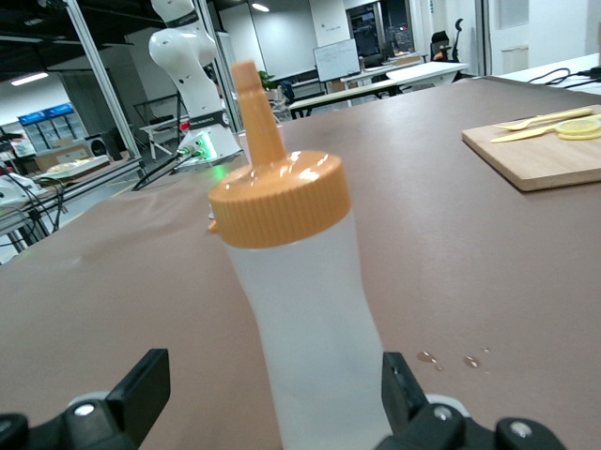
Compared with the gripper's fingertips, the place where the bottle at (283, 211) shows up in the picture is higher.
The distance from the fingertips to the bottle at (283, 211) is 0.080 m.
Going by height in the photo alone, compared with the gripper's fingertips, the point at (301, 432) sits lower.
